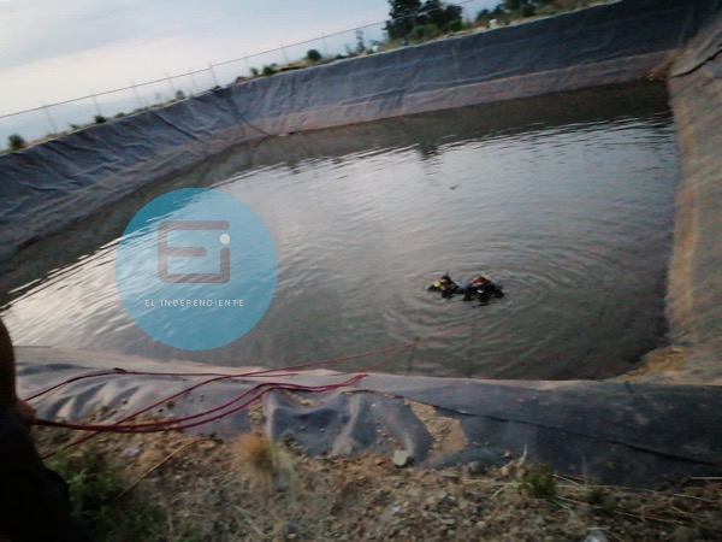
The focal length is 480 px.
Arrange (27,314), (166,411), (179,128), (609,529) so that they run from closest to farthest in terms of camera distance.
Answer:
(609,529) → (166,411) → (27,314) → (179,128)

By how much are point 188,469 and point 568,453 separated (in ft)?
8.29

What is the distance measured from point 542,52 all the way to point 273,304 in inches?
631

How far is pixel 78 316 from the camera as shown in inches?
341

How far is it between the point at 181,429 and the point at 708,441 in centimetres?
360

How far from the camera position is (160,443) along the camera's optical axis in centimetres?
361

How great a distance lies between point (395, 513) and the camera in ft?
9.21

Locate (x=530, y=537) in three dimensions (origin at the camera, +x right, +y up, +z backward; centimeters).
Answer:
(89, -140, -253)

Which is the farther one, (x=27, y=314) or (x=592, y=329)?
(x=27, y=314)

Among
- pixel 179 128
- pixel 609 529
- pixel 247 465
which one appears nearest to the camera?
pixel 609 529

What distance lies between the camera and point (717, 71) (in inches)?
435

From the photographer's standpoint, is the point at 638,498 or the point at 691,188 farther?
the point at 691,188

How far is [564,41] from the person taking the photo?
58.4 ft

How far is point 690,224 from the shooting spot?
6.74 meters

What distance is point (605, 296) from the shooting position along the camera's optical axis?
600 centimetres

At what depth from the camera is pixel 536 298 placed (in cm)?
622

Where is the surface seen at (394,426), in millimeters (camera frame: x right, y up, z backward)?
(238, -1120, -3459)

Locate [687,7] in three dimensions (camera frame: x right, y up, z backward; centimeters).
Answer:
(1063, 856, -1566)

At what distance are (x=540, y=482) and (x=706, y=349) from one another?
9.78 feet

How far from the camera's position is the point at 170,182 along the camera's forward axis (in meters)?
18.8

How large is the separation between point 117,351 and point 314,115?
17501mm

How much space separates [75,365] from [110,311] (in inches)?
129

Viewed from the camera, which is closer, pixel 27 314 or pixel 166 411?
pixel 166 411
